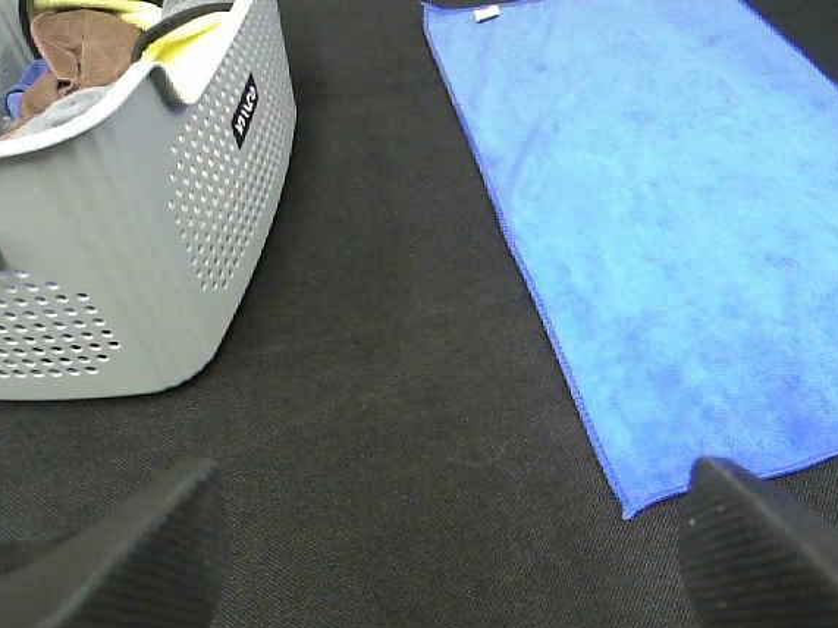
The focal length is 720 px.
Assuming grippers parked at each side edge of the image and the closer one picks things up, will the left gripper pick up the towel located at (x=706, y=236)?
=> No.
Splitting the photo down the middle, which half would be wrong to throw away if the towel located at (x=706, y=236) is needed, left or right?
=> Right.
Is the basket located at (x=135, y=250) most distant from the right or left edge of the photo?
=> Right.
